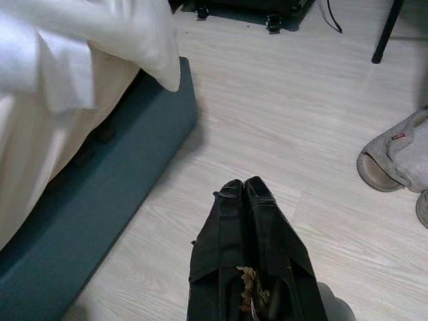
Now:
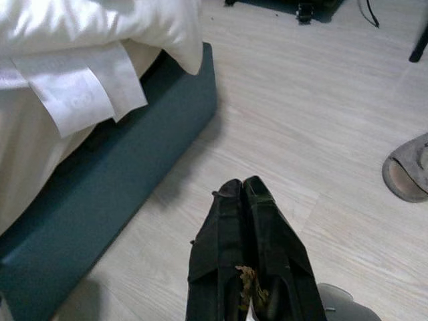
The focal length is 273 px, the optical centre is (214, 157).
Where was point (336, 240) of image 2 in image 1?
[321, 234]
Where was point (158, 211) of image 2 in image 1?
[148, 222]
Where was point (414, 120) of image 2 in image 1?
[381, 116]
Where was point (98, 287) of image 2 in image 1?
[93, 303]
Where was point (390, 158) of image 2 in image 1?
[363, 152]
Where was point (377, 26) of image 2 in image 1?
[340, 32]
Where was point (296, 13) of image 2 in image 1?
[266, 23]
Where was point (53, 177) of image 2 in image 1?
[43, 196]
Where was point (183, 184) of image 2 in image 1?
[171, 194]
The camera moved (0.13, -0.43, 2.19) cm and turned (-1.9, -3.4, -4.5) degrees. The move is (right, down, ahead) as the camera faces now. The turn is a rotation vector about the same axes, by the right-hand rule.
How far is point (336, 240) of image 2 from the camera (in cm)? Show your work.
Same point in image 1: (321, 234)
Lens distortion: small
Without the rotation = (321, 234) rotated by (1.9, 3.4, 4.5) degrees = (333, 235)
Parallax in y = 235 − 240 = -5 px, too small to triangulate
Estimated depth ≈ 51.9 cm
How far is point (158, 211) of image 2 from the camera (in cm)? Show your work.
Same point in image 1: (148, 222)
Lens distortion: small
Without the rotation = (148, 222) rotated by (1.9, 3.4, 4.5) degrees = (161, 207)
Parallax in y = 207 − 211 = -4 px, too small to triangulate
Estimated depth ≈ 60.0 cm
